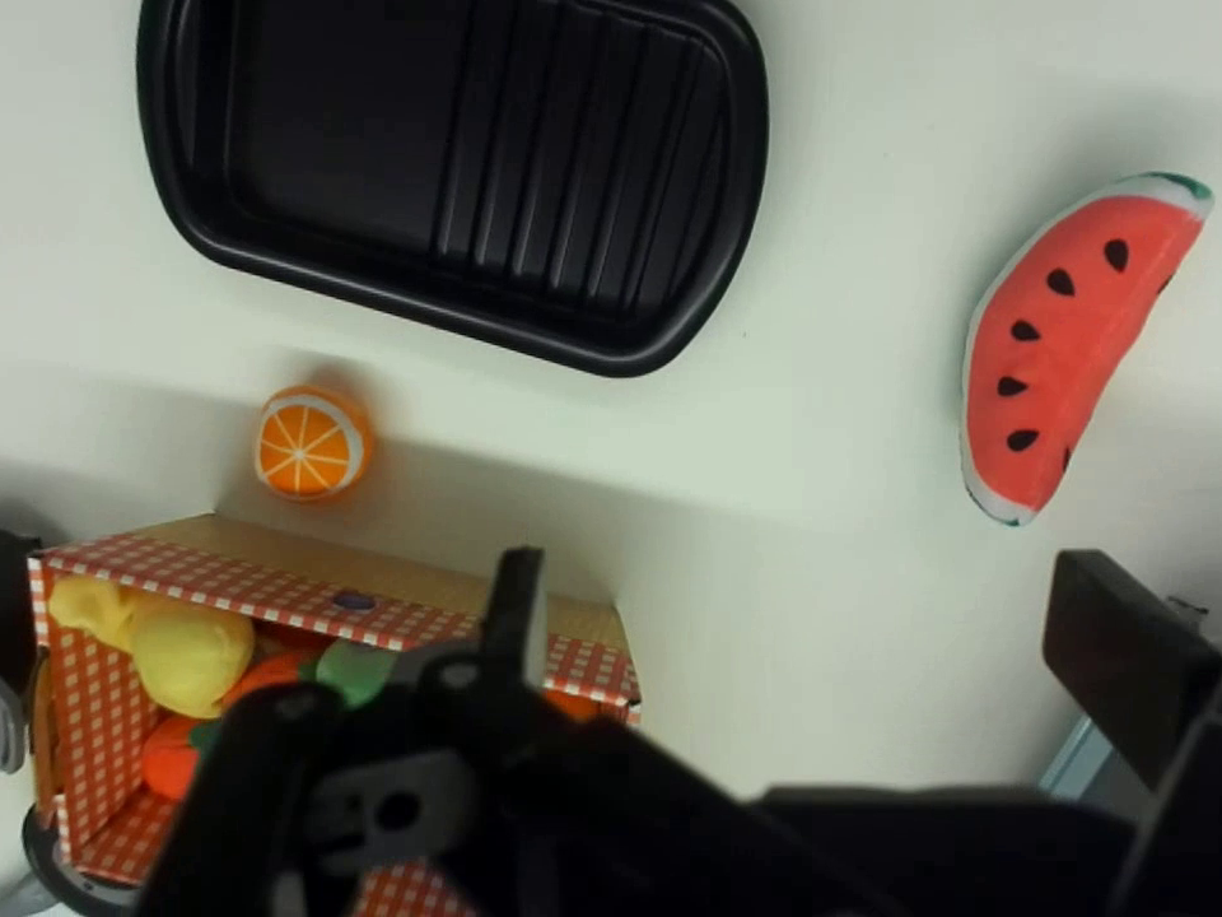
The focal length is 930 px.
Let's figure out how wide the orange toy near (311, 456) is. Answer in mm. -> 50 millimeters.
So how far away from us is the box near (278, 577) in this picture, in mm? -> 418 millimeters.
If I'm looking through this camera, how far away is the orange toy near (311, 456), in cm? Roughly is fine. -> 42 centimeters.
